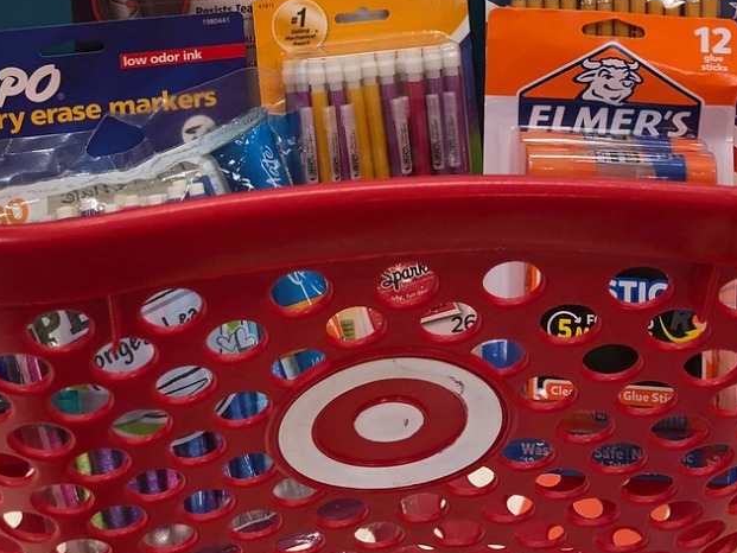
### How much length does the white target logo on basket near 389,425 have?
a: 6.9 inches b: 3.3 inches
b

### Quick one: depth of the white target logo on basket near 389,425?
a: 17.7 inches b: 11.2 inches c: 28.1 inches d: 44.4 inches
c

